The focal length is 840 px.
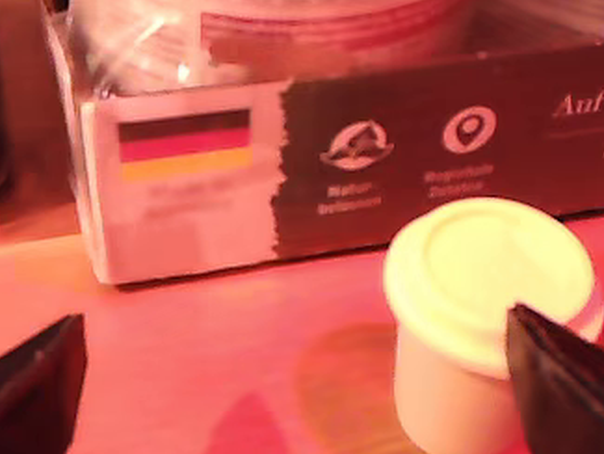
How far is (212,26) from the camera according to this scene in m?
0.165

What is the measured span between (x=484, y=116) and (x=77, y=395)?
0.110 meters

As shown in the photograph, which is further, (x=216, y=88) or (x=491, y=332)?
(x=216, y=88)

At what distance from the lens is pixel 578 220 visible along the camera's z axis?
22.7cm

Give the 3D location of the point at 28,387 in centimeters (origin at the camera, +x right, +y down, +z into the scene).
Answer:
(-3.5, 2.1, 11.0)

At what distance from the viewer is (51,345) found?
0.391 feet

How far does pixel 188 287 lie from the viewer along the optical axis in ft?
0.656

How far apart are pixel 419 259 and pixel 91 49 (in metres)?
0.089

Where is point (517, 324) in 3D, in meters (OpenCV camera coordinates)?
(0.032, 0.014, 0.129)

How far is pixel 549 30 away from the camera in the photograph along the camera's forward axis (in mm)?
210

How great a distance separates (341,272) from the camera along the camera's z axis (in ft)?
0.678

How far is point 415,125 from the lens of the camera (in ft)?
0.615

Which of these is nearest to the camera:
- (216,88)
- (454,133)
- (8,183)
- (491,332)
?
(491,332)

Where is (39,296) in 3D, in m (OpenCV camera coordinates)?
(-0.061, 0.016, 0.195)

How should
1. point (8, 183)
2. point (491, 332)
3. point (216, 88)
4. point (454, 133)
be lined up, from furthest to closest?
point (8, 183) → point (454, 133) → point (216, 88) → point (491, 332)

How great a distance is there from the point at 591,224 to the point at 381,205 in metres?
0.062

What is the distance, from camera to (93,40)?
18.4cm

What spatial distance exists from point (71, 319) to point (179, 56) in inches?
2.58

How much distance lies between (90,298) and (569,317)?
10.6 cm

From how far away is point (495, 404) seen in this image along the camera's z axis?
6.07 inches

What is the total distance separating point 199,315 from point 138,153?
0.043m

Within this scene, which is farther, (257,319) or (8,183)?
(8,183)

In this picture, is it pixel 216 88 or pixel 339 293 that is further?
pixel 339 293
